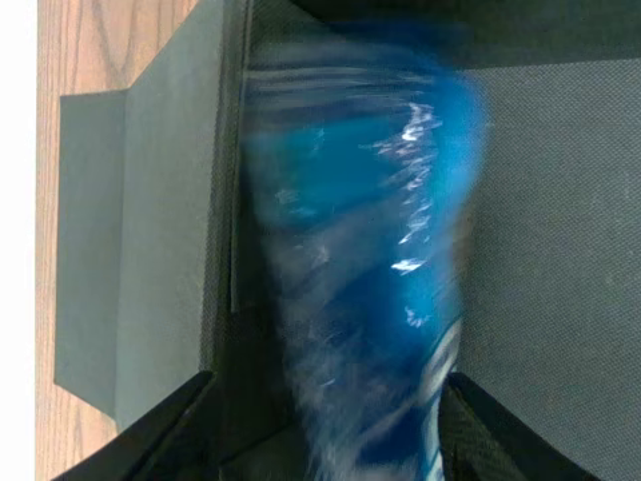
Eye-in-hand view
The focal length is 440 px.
The direct distance between the surface at (x=22, y=238) and the surface at (x=200, y=389) works out to 338mm.
Out of the surface at (x=593, y=242) and the surface at (x=200, y=389), closest to the camera is the surface at (x=200, y=389).
The nearer to the camera, of the surface at (x=22, y=238) and the surface at (x=462, y=274), is the surface at (x=462, y=274).
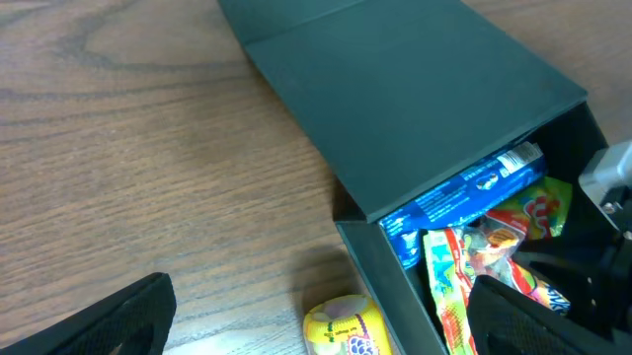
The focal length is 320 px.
The direct distance between the surface at (x=551, y=164) and the surface at (x=366, y=256) works out to 181mm.
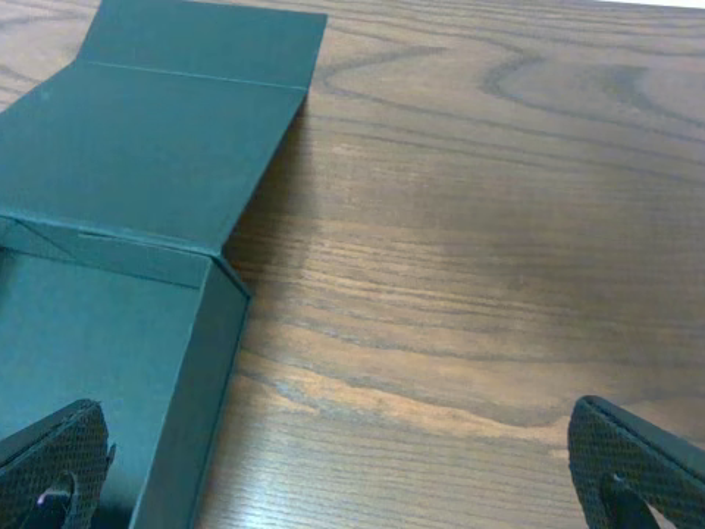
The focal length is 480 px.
The direct distance between the surface at (x=401, y=293) and the surface at (x=532, y=343) works out to 87mm.
